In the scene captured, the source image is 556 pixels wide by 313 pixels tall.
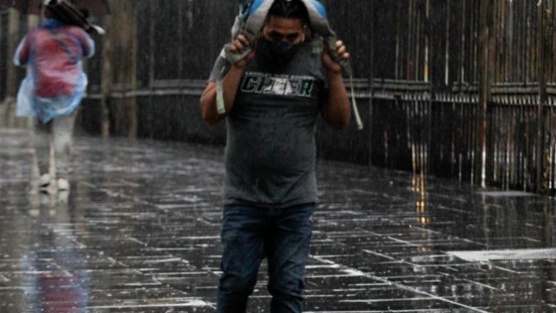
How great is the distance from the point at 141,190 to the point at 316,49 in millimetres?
10833

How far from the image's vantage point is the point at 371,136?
20.9 meters

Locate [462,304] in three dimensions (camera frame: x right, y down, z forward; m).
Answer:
(0.93, 0.75, 9.23)

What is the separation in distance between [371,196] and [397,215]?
2060 millimetres

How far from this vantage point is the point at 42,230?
43.1 ft

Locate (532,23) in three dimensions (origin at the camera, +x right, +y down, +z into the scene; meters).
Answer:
(2.30, -1.20, 16.56)

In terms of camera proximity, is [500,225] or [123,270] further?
[500,225]

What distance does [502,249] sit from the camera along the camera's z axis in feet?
38.4

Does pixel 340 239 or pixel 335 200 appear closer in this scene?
pixel 340 239

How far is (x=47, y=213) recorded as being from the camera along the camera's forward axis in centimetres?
1450

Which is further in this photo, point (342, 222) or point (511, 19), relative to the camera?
point (511, 19)

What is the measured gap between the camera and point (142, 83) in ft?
105

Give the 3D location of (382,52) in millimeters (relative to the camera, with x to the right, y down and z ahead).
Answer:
(1172, -1173, 20576)

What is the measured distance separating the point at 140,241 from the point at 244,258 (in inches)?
225

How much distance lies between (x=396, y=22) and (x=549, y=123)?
4246 millimetres

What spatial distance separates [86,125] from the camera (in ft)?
121

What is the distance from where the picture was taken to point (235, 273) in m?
6.77

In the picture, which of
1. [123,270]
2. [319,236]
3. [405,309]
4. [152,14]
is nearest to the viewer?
[405,309]

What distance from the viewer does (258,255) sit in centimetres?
684

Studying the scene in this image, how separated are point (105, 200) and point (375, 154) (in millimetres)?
5456

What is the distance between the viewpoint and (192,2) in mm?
28313

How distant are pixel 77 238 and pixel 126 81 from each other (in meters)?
21.0

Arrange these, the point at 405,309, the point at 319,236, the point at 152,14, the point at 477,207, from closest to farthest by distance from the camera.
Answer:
the point at 405,309 → the point at 319,236 → the point at 477,207 → the point at 152,14
